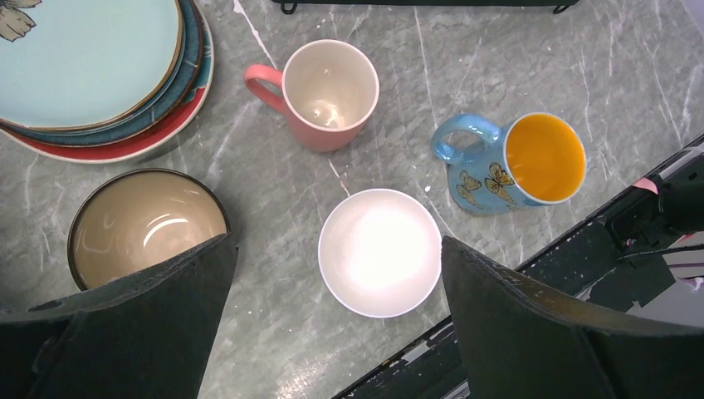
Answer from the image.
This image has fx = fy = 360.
### Relative to the mug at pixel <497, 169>, is a rightward gripper move in the camera view a move toward or away from it?
toward

### Is a small rightward camera yaw a good way to centre the mug?
yes

### What sign is the brown bowl at pixel <153, 212>'s horizontal offset from centre if rightward counts as positive, negative or positive?
negative

